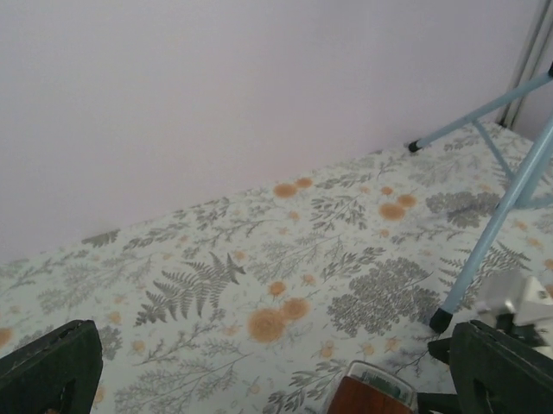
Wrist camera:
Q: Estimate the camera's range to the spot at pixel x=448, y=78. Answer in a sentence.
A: The spot at pixel x=448, y=78 appears at a camera distance of 707 mm.
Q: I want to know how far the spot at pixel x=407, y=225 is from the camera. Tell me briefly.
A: The spot at pixel x=407, y=225 sits 575 mm from the camera.
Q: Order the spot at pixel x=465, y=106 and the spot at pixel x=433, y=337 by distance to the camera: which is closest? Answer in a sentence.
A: When the spot at pixel x=465, y=106 and the spot at pixel x=433, y=337 are compared by distance to the camera, the closer is the spot at pixel x=433, y=337.
